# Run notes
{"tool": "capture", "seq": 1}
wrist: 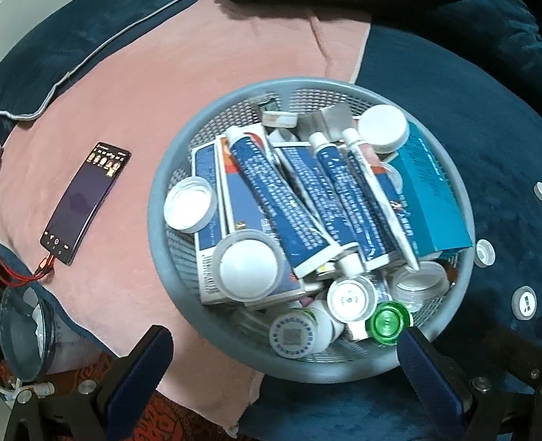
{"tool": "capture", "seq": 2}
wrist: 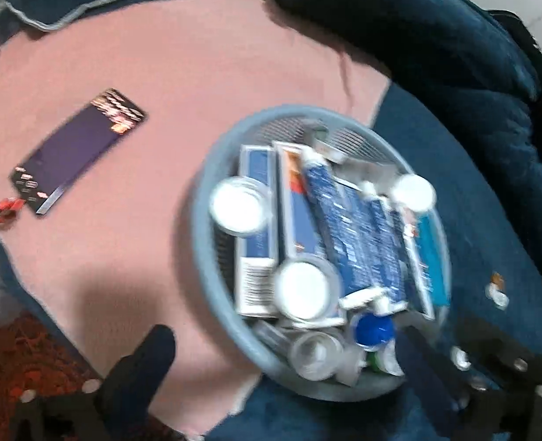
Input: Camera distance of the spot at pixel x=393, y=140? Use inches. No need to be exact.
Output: 17 inches.
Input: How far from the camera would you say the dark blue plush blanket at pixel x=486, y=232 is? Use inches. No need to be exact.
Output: 17 inches.
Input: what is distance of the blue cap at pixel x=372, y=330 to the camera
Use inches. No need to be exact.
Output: 6 inches.
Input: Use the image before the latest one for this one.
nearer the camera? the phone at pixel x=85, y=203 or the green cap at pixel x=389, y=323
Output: The green cap.
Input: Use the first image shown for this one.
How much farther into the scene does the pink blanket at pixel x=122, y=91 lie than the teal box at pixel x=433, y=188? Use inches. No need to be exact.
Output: 7 inches.
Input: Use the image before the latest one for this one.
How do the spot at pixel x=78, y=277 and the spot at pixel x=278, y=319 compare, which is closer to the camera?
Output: The spot at pixel x=278, y=319.
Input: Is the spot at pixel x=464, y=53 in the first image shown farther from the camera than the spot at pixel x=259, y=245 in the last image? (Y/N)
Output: Y.
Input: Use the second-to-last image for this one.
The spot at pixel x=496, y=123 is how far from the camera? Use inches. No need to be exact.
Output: 13 inches.
